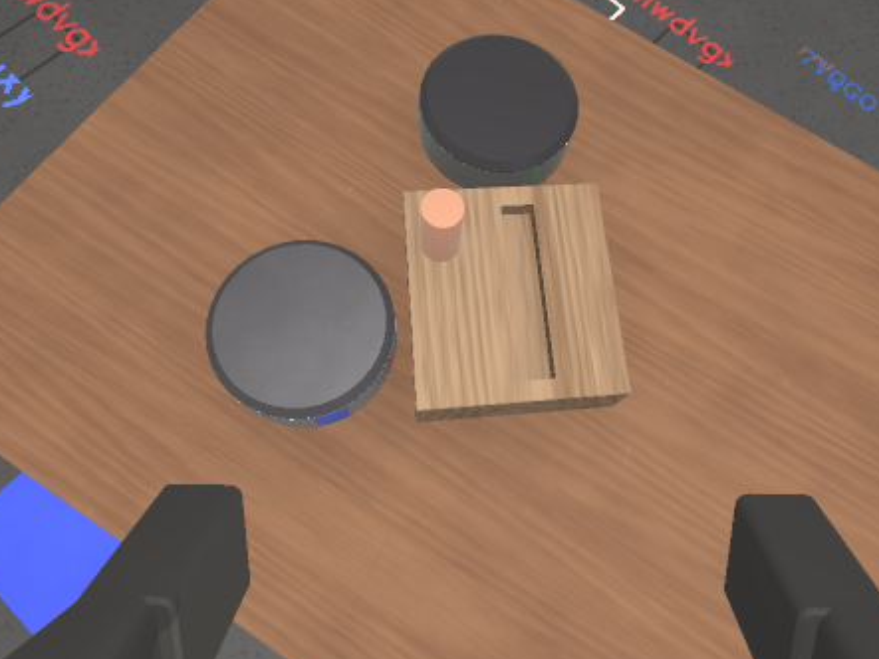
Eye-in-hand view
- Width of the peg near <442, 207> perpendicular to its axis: 2 centimetres
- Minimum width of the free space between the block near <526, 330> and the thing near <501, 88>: 1 centimetre
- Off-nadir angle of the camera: 16°
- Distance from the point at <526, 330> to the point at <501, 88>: 13 centimetres
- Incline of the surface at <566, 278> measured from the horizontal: 0°
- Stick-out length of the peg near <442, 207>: 4 centimetres
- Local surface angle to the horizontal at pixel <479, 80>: 0°
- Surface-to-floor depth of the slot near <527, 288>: 1 centimetre
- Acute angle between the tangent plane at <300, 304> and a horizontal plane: 0°
